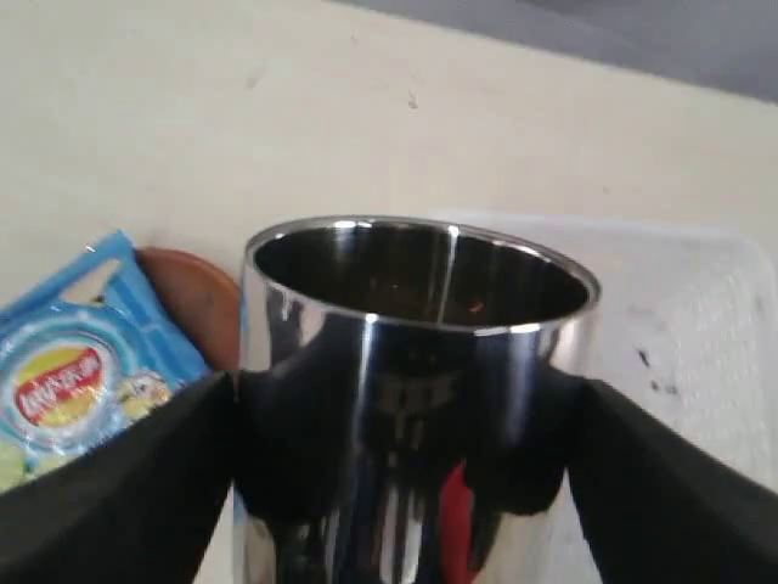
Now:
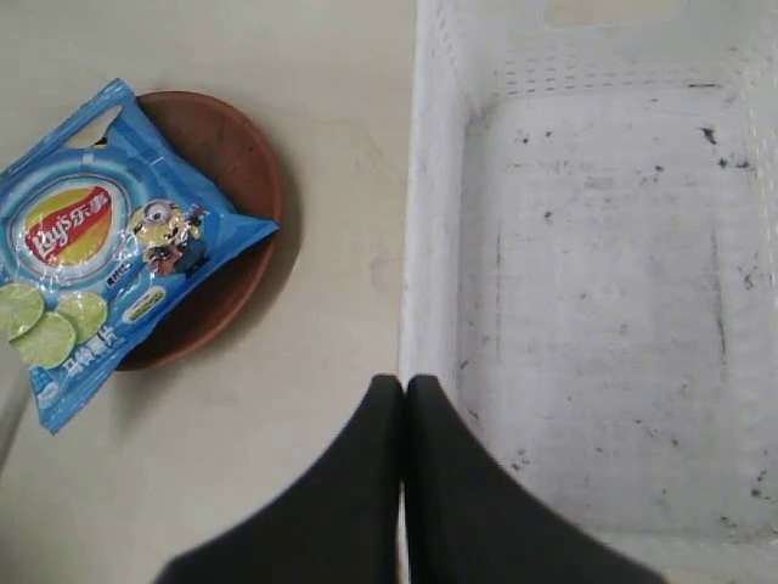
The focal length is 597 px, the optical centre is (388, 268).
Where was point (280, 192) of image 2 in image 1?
hidden
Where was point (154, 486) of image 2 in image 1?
out of view
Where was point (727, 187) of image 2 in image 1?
[656, 409]
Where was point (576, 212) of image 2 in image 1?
hidden
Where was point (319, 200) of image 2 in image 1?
hidden
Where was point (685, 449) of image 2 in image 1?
out of view
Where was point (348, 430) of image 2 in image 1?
on the gripper
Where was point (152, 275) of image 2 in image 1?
hidden
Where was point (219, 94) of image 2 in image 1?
[212, 251]
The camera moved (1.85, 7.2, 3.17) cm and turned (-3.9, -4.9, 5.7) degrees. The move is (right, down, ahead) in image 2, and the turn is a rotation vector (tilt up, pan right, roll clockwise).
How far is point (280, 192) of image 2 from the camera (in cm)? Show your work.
Match in image 1: hidden, so can't triangulate
Estimated depth ≈ 30.0 cm
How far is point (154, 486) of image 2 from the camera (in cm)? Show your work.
Match in image 1: out of view, so can't triangulate
Estimated depth ≈ 29.0 cm
